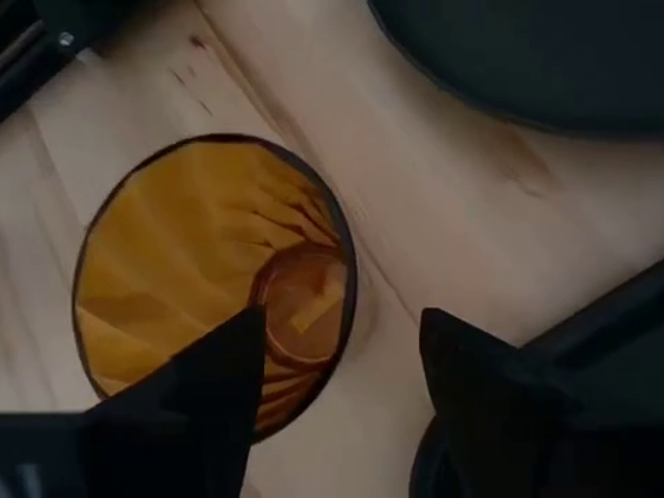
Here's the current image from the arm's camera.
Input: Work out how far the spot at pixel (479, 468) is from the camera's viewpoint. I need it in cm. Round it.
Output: Somewhere near 8 cm.
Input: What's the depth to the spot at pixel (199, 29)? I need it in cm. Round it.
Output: Maybe 28 cm.
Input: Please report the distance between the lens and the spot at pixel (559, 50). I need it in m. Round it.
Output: It's 0.21 m away.
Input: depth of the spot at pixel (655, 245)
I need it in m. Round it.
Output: It's about 0.19 m away.
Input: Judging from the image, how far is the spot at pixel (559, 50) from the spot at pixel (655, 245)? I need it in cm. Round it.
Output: The distance is about 10 cm.
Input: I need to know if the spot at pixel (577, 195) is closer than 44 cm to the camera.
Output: yes
